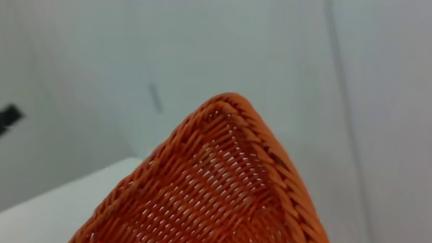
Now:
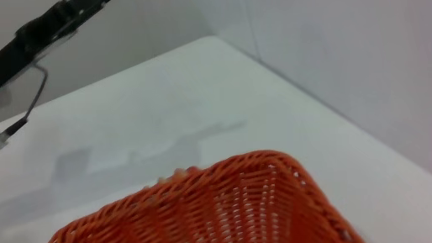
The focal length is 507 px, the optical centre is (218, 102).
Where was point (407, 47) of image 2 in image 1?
[300, 164]
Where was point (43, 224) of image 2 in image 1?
out of view
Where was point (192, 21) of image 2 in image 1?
[108, 142]
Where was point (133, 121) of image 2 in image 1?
out of view
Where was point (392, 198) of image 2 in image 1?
out of view
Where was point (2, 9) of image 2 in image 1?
out of view
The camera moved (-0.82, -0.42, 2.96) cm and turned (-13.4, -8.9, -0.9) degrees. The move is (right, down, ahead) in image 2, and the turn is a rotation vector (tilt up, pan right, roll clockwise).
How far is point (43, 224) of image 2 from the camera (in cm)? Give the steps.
Match in image 1: out of view, so can't triangulate
Depth ≈ 58.3 cm
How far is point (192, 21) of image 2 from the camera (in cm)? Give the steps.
Match in image 1: (108, 142)
Lens distortion: small
With the camera's turn undone = (108, 142) rotated by (13.4, 8.9, 0.9) degrees = (188, 22)
Parallax in x = 188 - 192 = -4 px, too small to triangulate
Depth ≈ 100.6 cm
